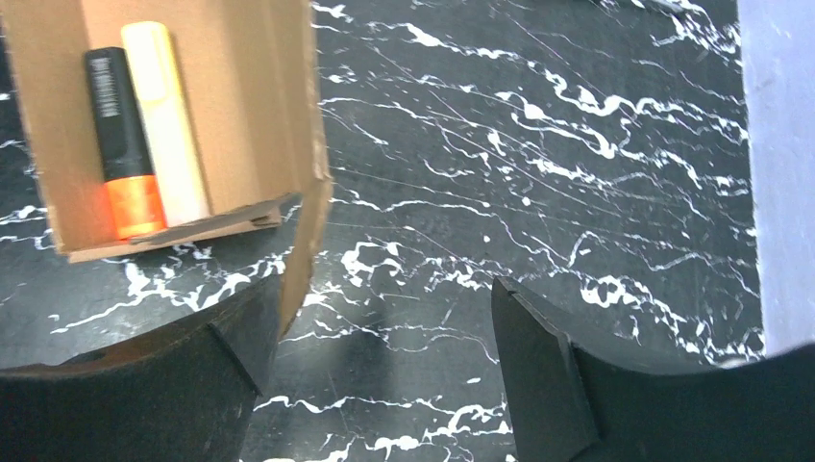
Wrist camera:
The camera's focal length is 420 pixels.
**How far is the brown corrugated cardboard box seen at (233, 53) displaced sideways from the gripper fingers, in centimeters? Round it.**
Left 10 cm.

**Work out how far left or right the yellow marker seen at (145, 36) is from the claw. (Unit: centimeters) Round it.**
Left 13 cm.

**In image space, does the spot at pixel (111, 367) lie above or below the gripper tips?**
Below.

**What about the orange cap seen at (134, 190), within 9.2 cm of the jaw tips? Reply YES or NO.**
NO.

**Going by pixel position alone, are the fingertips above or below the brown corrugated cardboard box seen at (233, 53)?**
Below.

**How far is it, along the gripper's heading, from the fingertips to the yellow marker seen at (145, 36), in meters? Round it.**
0.15 m.

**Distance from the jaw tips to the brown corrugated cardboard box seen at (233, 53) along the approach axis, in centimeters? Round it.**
17 cm.

